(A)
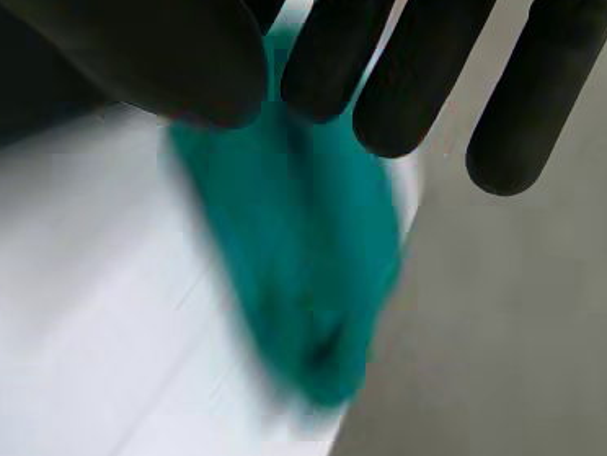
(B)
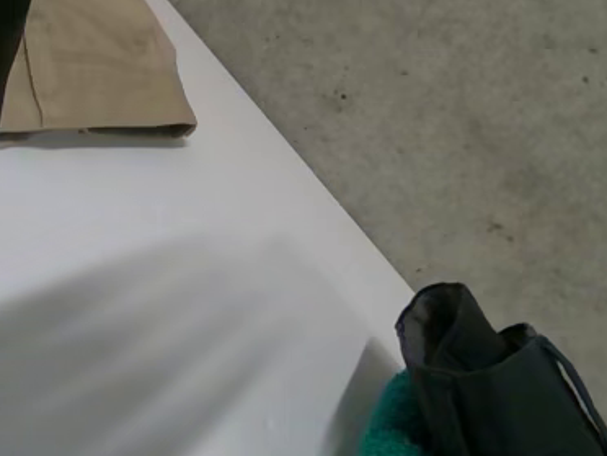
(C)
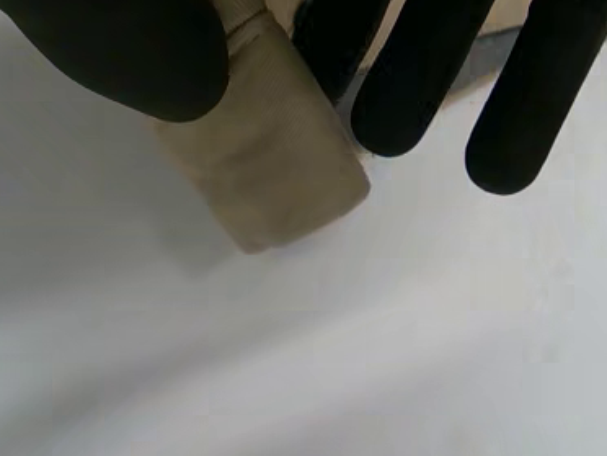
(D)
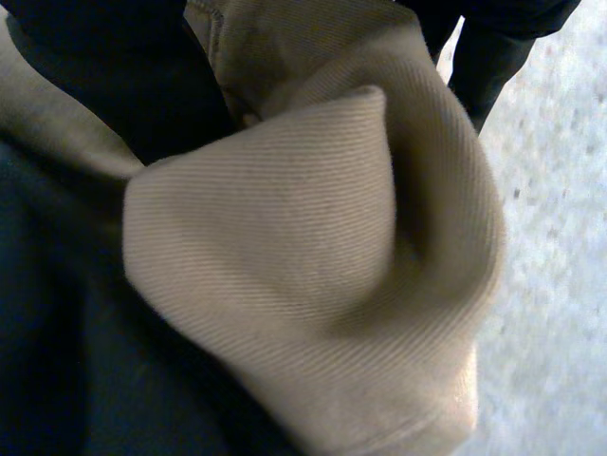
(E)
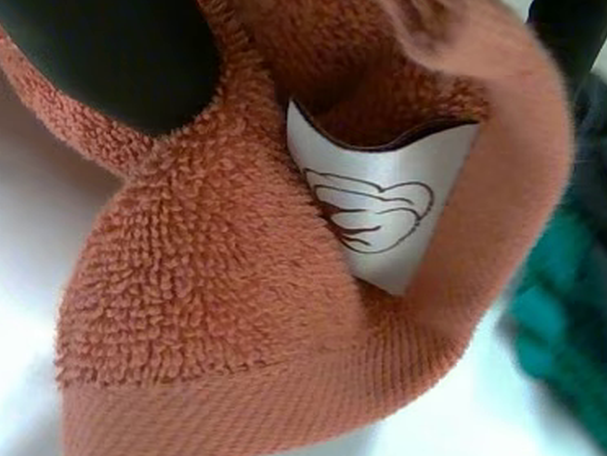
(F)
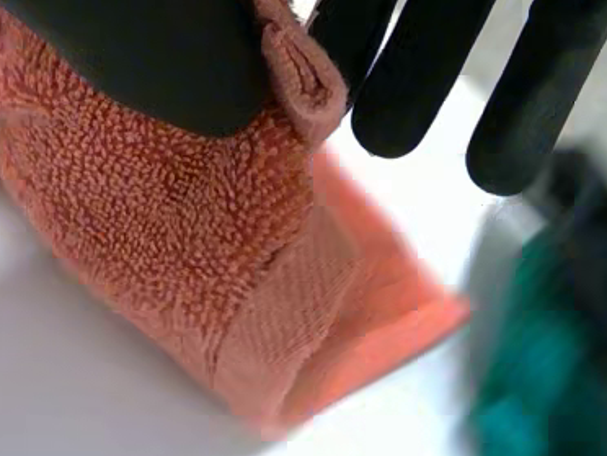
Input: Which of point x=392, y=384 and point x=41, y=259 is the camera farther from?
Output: Point x=392, y=384.
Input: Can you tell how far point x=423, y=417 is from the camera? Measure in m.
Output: ~0.280 m.
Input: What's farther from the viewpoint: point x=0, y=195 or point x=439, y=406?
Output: Point x=439, y=406.
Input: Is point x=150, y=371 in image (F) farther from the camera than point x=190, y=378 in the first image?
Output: No.
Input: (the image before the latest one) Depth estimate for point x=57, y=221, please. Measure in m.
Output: ~0.211 m.
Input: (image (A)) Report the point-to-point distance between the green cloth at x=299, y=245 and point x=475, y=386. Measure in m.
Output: ~0.605 m.
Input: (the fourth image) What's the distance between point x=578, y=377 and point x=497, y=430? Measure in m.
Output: ~0.110 m.
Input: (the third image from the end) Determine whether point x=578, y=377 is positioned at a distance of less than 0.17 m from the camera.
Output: No.
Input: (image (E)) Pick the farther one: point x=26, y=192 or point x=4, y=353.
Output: Point x=26, y=192.
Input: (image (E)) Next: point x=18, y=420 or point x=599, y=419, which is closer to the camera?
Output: Point x=18, y=420.
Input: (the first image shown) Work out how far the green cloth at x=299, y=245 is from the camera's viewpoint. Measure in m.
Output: ~0.300 m.
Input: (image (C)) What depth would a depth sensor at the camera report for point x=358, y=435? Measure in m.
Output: ~0.225 m.
